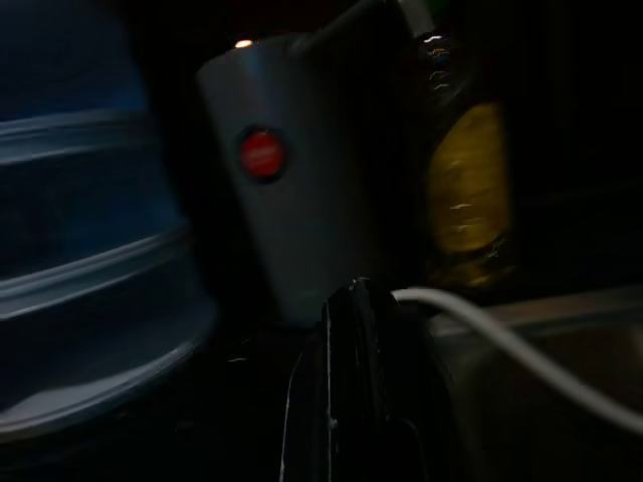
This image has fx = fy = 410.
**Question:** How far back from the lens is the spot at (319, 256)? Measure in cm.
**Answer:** 34.8

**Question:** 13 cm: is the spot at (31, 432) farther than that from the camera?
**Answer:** Yes

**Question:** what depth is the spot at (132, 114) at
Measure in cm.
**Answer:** 33.3

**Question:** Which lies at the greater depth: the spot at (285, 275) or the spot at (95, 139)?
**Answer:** spot at (285, 275)

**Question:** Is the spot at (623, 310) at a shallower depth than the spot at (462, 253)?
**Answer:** Yes

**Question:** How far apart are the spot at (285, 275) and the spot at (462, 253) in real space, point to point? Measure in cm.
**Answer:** 17.0

